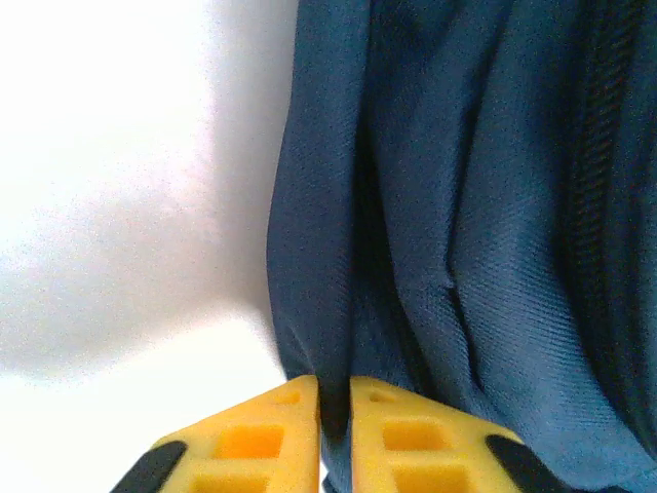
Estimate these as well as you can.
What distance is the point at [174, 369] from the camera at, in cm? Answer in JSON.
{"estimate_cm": 10.5}
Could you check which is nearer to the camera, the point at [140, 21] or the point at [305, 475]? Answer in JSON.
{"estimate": "point at [305, 475]"}
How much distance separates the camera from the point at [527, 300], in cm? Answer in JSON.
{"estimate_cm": 7.0}
